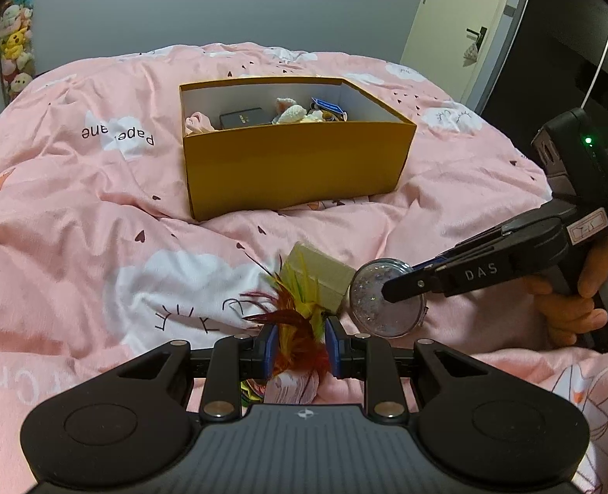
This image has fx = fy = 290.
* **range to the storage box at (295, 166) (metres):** 0.33
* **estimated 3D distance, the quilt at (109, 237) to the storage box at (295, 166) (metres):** 0.22
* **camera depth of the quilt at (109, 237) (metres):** 0.22
